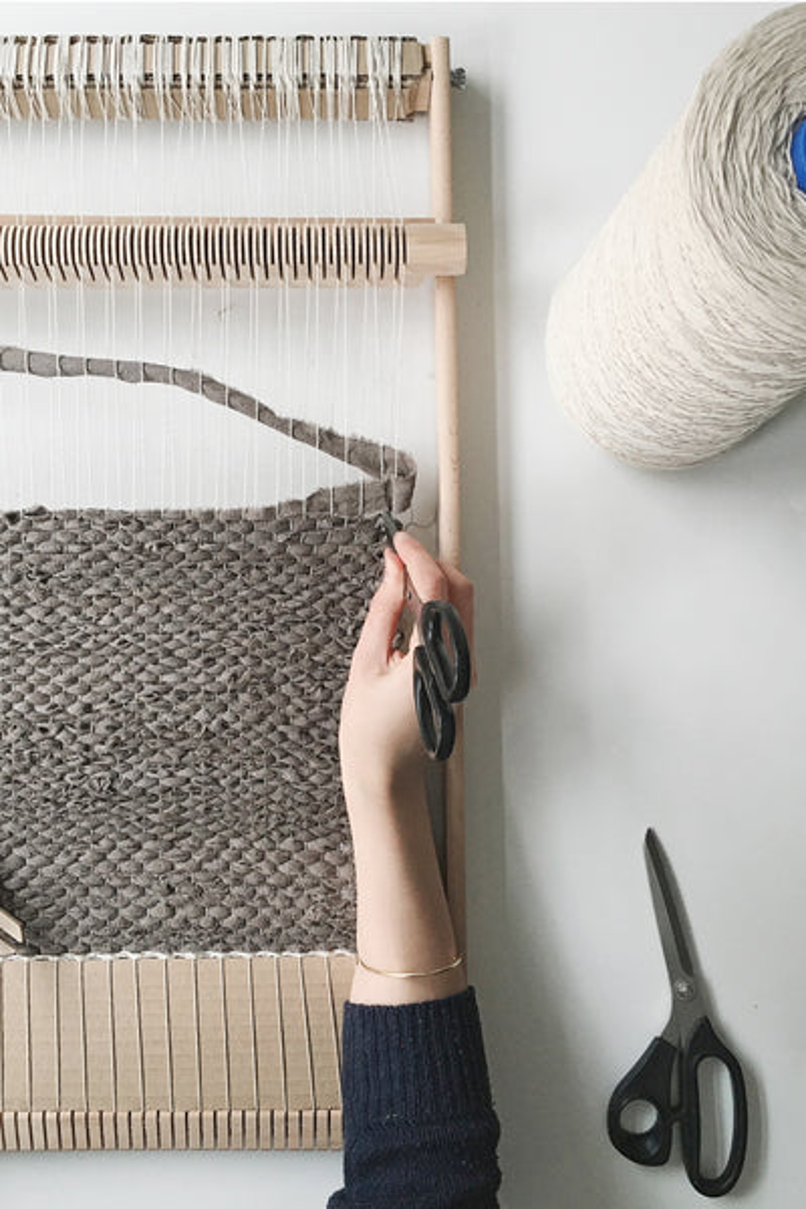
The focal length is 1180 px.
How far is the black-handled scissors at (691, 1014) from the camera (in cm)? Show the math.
Opposite edges: (653, 829), (653, 1168)
True span parallel to the image plane ≈ 29.4 cm
Span in the image = 1168 - 829 = 339 px
Depth = focal length · true span / span in the image = 1180 · 29.4 / 339 = 102.3 cm
